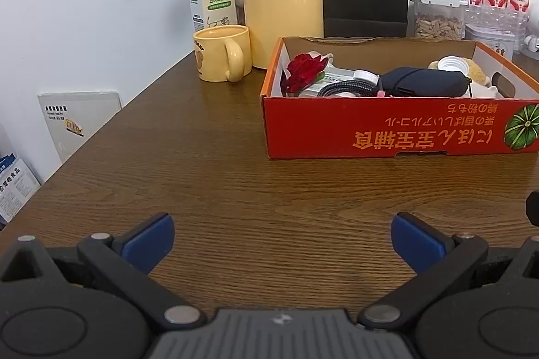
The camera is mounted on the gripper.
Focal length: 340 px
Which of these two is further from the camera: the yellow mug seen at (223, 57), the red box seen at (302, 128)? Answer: yellow mug
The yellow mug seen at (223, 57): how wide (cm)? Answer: 9.3
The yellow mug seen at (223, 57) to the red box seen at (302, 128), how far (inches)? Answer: 10.2
